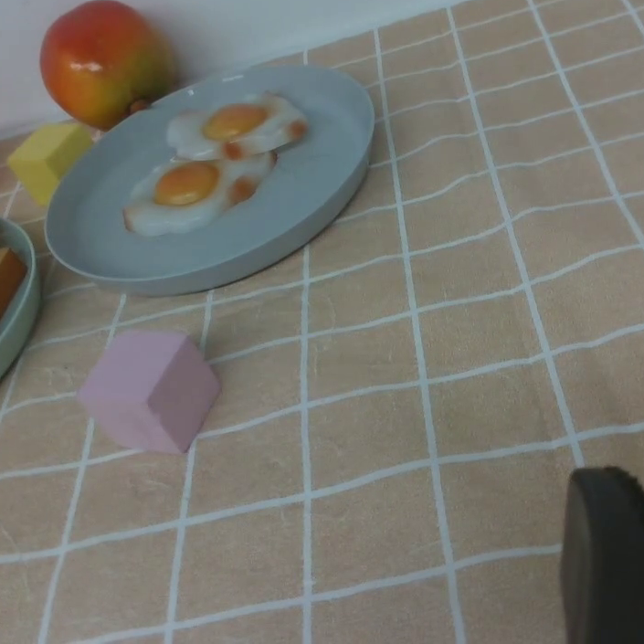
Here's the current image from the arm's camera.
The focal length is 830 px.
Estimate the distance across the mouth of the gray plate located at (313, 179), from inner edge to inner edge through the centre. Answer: Around 170 mm.
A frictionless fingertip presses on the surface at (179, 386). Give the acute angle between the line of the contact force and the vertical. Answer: Around 90°.
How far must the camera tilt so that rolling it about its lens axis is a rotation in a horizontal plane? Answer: Around 49°.
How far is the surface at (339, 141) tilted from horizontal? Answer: Around 11°.
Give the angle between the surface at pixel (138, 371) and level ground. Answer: Around 1°.
